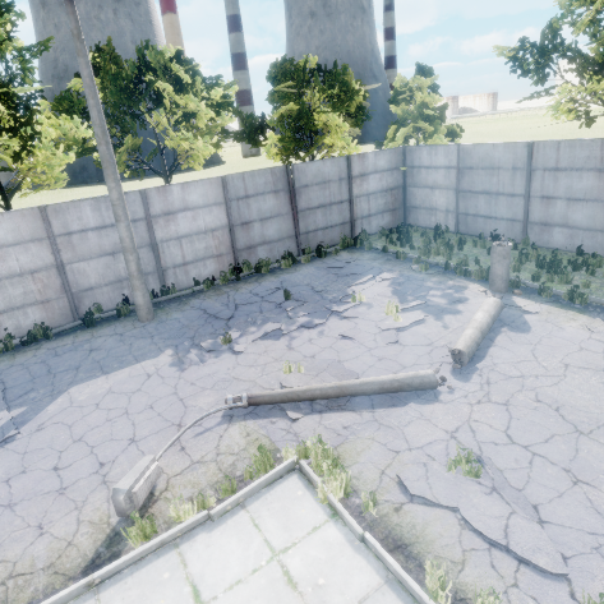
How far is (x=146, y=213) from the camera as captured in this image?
12988 millimetres

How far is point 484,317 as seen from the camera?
9839 mm

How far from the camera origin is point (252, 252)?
51.8 feet

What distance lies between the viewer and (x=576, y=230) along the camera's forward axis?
1405 cm

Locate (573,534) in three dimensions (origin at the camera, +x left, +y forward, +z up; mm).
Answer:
(-3292, 5340, -2804)

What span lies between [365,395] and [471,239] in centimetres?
1145

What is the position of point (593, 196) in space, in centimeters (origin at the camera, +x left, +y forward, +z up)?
(-921, 1328, 342)

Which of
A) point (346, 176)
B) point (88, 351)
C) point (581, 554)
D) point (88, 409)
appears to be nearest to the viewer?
point (581, 554)

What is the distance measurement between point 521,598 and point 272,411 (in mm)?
4470

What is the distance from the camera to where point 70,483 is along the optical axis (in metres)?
6.68

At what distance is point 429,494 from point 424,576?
3.63ft

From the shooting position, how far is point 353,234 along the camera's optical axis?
18337mm

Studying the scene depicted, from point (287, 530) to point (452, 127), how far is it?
19361 mm

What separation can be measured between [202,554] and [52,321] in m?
9.89

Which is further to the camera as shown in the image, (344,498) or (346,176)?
(346,176)

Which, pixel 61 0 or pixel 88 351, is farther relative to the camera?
pixel 61 0

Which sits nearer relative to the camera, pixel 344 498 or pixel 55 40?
pixel 344 498

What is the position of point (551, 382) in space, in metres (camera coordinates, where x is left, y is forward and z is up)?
(-4.67, 8.06, -1.48)

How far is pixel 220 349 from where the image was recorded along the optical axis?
407 inches

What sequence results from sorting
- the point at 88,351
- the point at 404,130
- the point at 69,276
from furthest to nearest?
1. the point at 404,130
2. the point at 69,276
3. the point at 88,351

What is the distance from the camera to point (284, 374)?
9054 millimetres

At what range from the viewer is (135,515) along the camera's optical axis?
18.4 feet

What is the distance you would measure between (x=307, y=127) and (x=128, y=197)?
9.18 meters
